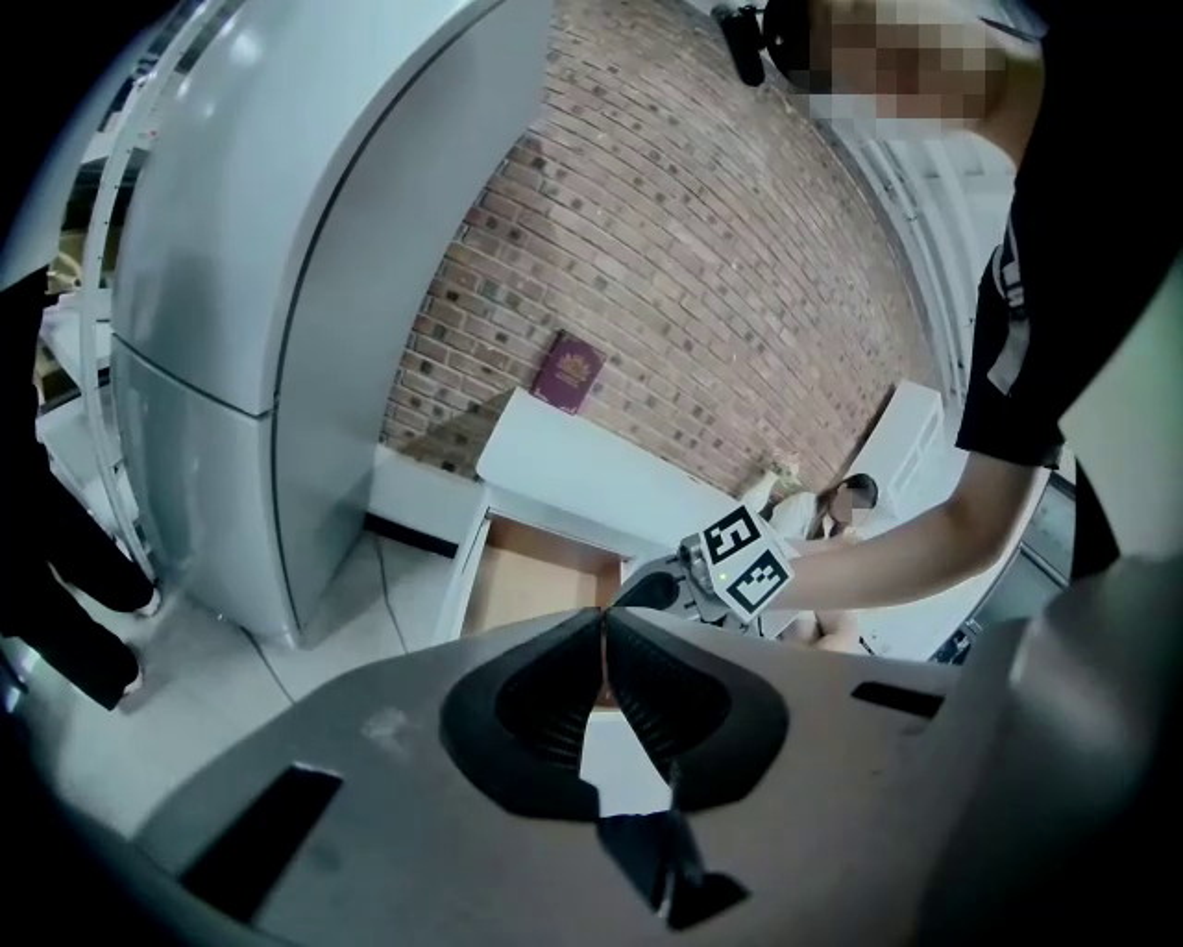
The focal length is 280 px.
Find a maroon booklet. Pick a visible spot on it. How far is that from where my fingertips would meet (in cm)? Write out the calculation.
Where the fingertips would meet: at (620, 600), depth ≈ 11.0 cm
Maroon booklet: at (564, 380), depth ≈ 85.1 cm
Forward = object depth - fingertip depth = 85.1 - 11.0 = 74.1 cm
Right of the fingertips ≈ -12.3 cm
Down from the fingertips ≈ -34.2 cm
Straight-line distance = √(forward² + right² + down²) = √(74.1² + (-12.3)² + (-34.2)²) = 82.5 cm
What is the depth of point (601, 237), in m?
0.711
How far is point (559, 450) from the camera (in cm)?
58.0
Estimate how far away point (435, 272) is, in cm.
65.5
